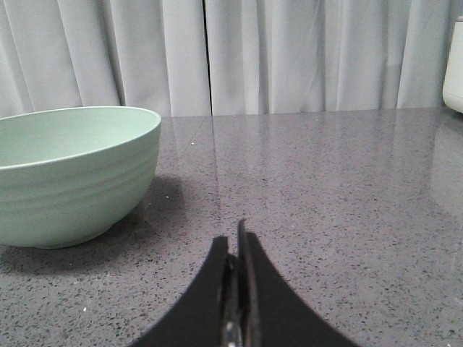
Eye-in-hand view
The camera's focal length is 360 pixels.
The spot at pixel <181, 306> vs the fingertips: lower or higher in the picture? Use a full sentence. The spot at pixel <181, 306> is lower in the picture.
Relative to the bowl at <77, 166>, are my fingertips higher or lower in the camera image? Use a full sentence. In the camera image, the fingertips appear lower than the bowl at <77, 166>.
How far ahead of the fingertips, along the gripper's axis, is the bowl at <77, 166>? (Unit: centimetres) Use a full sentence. The approach-axis offset between the TCP and the bowl at <77, 166> is 13.1 centimetres.
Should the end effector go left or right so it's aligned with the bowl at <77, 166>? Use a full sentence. The bowl at <77, 166> lies to the gripper's left.
